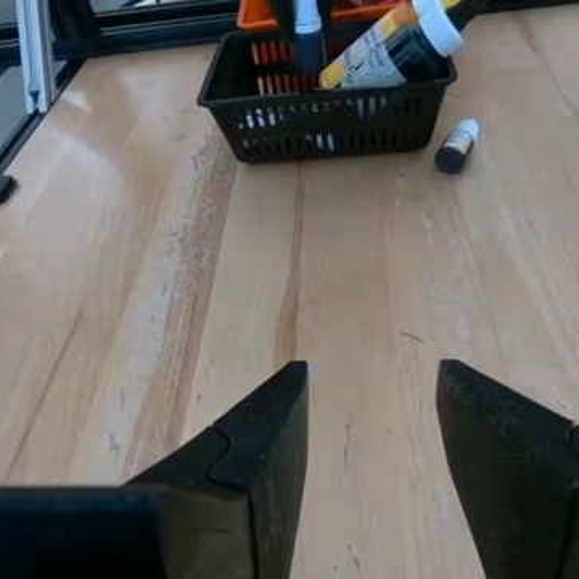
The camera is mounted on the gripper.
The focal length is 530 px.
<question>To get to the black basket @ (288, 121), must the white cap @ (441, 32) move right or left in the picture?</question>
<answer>Left.</answer>
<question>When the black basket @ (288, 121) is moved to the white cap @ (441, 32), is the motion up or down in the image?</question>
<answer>Up.</answer>
